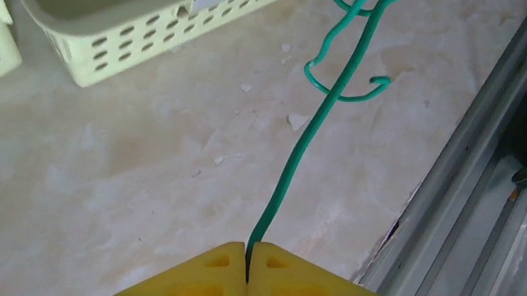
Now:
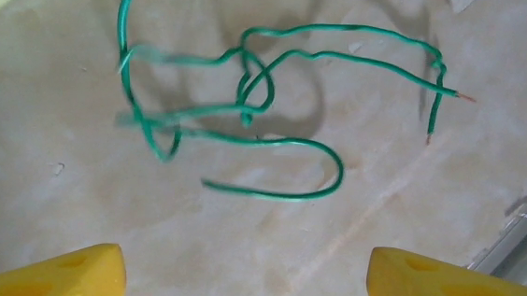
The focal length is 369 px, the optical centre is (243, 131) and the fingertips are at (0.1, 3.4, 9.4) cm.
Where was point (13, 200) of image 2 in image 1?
out of view
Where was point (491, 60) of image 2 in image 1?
[323, 164]
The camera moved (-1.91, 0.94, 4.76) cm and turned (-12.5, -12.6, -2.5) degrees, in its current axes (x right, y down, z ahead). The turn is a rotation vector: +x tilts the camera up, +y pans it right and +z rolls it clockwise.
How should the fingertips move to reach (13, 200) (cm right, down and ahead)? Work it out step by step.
Same point in image 1: out of view, so can't triangulate
Depth ~ 16.6 cm
Right of the camera ~ -10.5 cm
Down from the camera ~ 3.2 cm
From the fingertips = (right, down, depth) - fingertips = (-10.5, 3.2, 16.6) - (0.1, 3.4, 9.4) = (-10.6, -0.2, 7.2) cm
Is that point where the fingertips would close? no
